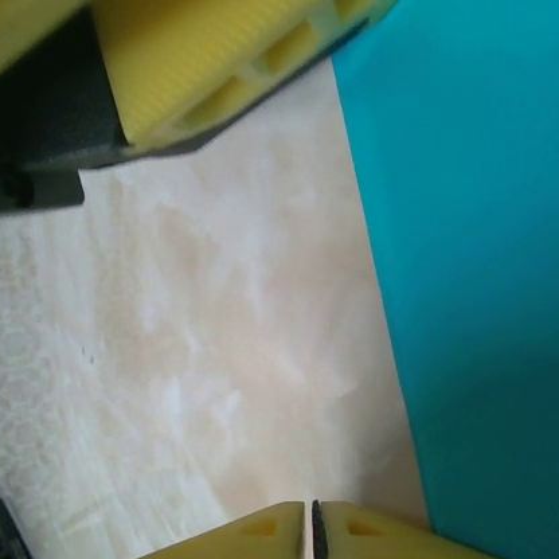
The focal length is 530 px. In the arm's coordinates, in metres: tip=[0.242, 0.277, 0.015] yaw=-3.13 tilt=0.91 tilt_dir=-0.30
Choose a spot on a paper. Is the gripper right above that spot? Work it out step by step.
Paper: at (555, 269)
Spot straight below the gripper: (347, 512)
Offset right in the image ≈ 0.036 m
Offset up in the image ≈ 0.048 m
Image right, in the arm's axes = (cos(yaw), sin(yaw)) = (cos(-3.13), sin(-3.13)) = (-1.000, -0.012)
Image up, in the arm's axes = (-sin(yaw), cos(yaw)) = (0.012, -1.000)
Move = offset right × image right + offset up × image up = 0.036 × (-1.000, -0.012) + 0.048 × (0.012, -1.000) = (-0.035, -0.048) m
Target = tip + move = (0.242, 0.277) + (-0.035, -0.048) = (0.207, 0.229) m
Length of the move = √((-0.035)² + (-0.048)²) = 0.059 m
Lined up (within 0.02 m)? 0.059 ≥ 0.02, so no
